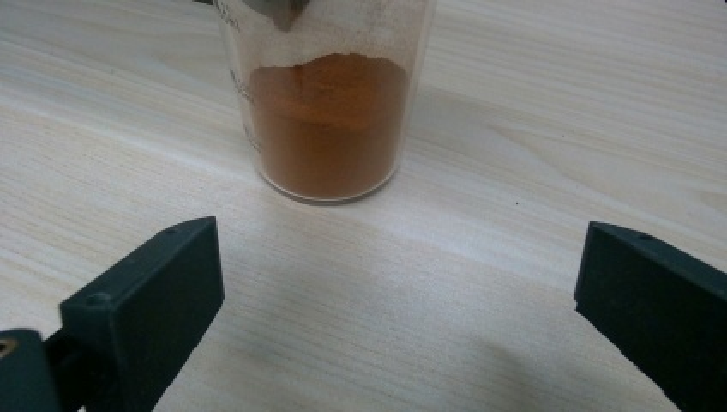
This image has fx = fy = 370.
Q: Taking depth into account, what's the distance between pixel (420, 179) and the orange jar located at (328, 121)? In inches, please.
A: about 2.7 inches
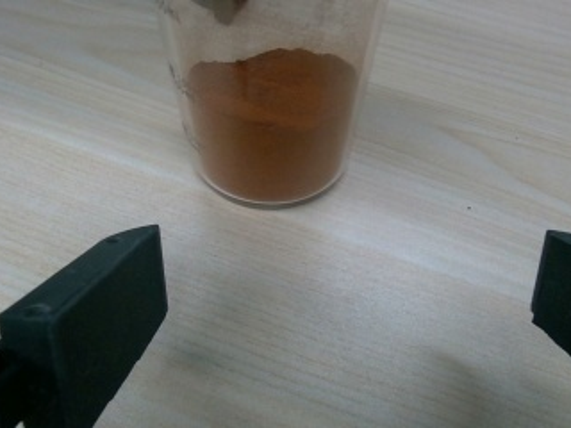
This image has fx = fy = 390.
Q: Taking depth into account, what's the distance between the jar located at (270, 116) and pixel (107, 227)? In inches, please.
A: about 3.3 inches
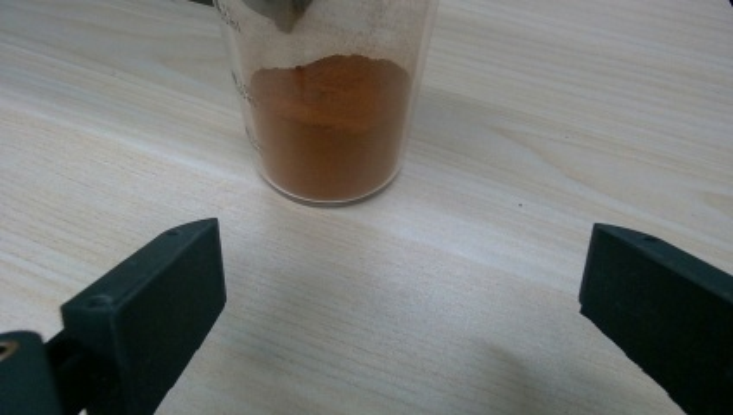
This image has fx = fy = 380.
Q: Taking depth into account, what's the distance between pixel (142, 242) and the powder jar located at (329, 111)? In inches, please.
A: about 3.7 inches
